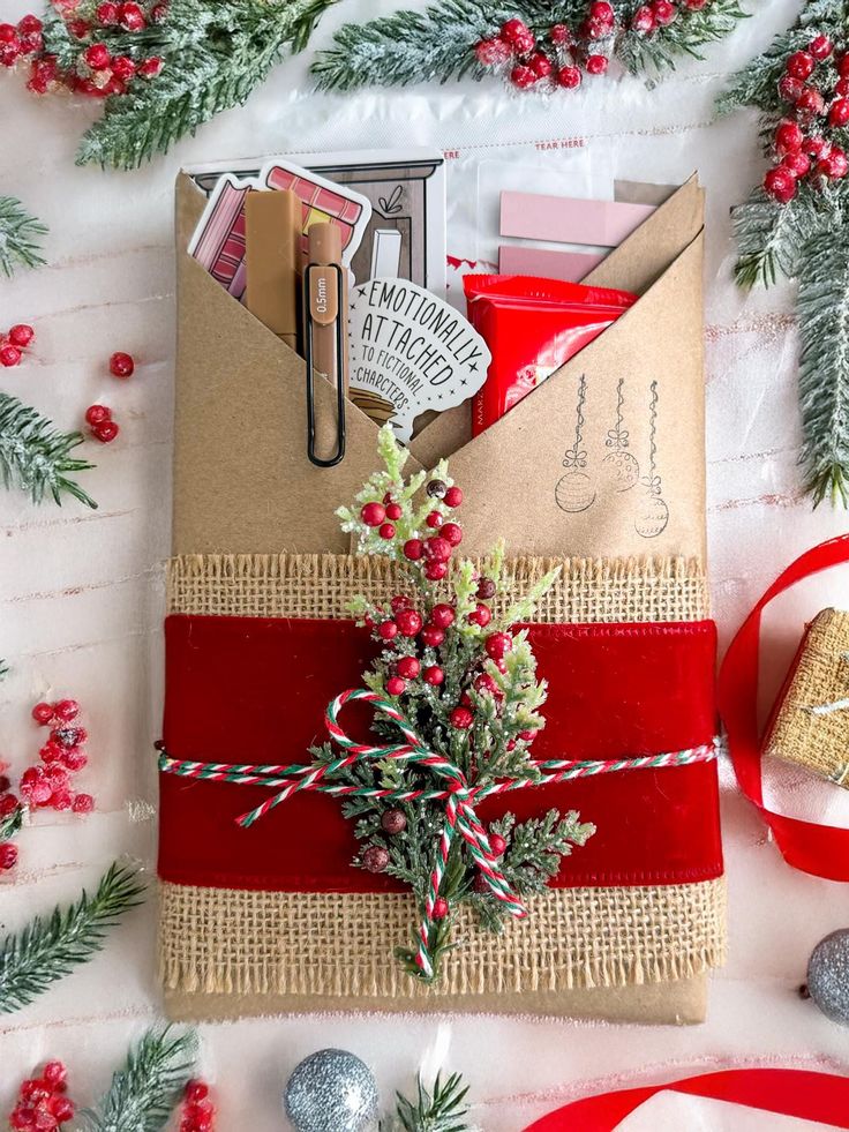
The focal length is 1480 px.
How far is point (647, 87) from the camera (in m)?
0.425
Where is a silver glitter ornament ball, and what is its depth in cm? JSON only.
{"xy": [331, 1094], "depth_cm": 38.8}
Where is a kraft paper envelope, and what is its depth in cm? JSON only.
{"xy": [506, 474], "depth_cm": 39.1}
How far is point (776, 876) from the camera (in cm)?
41.6
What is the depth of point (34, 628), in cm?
42.4
